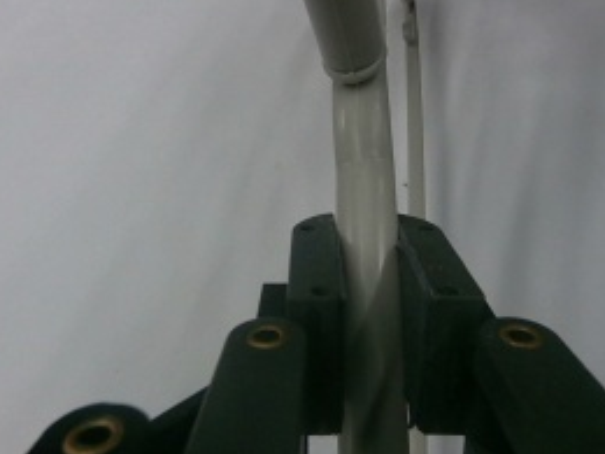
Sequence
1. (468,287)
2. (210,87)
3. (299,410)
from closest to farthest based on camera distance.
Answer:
(299,410) → (468,287) → (210,87)

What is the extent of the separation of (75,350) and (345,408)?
18.4 cm

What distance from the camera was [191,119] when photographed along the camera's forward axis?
0.291m

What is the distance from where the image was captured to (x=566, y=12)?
0.276 metres

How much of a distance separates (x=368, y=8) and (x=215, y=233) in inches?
6.39

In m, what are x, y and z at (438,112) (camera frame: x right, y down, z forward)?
(0.071, -0.059, 0.260)

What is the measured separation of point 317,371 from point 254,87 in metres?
0.242

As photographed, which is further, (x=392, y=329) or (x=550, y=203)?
(x=550, y=203)

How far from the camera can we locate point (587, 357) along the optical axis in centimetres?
18.6

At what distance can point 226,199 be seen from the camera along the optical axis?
25.7cm

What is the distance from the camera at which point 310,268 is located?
0.087m

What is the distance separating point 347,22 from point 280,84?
0.193 meters

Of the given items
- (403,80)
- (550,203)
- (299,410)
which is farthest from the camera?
(403,80)

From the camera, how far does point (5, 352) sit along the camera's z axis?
0.237m

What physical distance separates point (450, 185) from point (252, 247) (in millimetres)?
98

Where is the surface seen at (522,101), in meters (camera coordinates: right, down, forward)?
(0.112, -0.064, 0.253)

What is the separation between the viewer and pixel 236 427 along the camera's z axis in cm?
5.5

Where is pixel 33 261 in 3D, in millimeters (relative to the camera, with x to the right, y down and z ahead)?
(-136, 18, 261)

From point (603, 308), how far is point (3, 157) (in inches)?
12.81

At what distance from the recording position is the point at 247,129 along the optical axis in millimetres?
279

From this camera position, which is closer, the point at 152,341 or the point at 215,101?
the point at 152,341

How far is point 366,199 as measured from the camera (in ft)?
0.344

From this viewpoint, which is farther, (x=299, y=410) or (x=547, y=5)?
(x=547, y=5)
